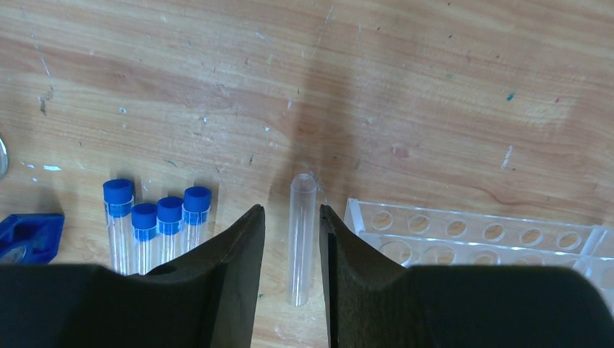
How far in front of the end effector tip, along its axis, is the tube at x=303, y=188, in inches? 0.5 in
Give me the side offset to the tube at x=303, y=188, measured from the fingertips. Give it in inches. 0.2 in to the right
